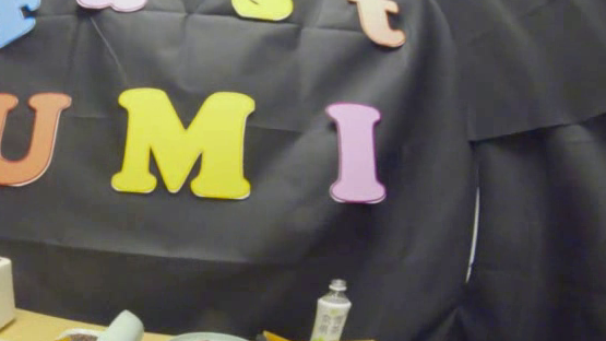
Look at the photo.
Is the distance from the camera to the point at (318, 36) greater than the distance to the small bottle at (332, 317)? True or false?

true

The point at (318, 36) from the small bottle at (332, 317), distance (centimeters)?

~92.6 centimeters

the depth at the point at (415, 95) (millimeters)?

~1106 millimeters

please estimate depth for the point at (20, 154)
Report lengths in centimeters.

~70.9 centimeters

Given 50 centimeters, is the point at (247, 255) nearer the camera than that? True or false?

false

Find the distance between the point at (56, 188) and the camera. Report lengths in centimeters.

~73.6 centimeters

